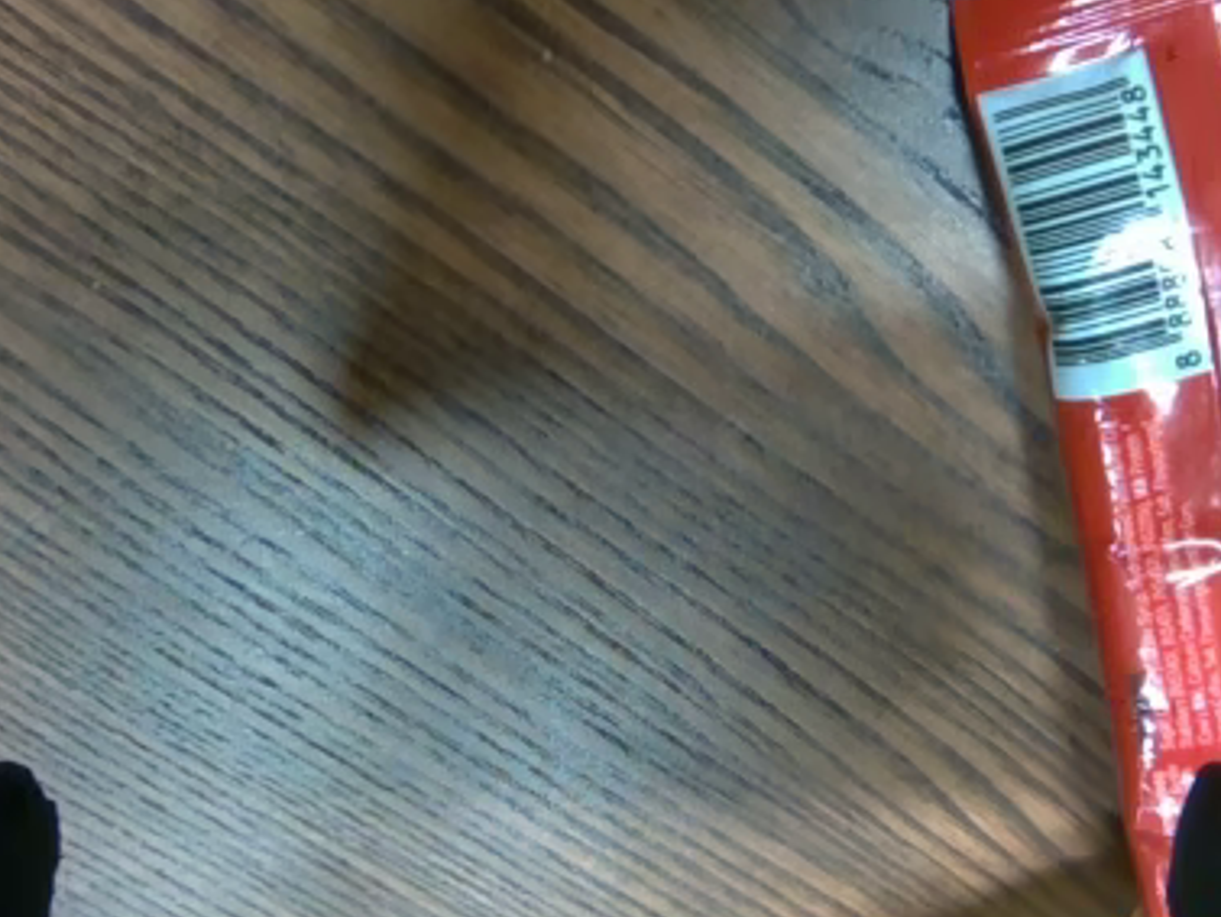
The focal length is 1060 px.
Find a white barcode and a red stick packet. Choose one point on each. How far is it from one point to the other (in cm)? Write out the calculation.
White barcode: at (1080, 140), depth ≈ 10.3 cm
Red stick packet: at (1151, 59), depth ≈ 10.0 cm
Difference across the image ≈ 0.9 cm
Depth difference = 10.3 - 10.0 = 0.3 cm
Straight-line distance = √(difference across the image² + depth difference²) = √(0.9² + 0.3²) = 0.9 cm
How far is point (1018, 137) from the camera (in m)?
0.10
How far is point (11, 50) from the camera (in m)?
0.11
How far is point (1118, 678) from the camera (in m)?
0.12
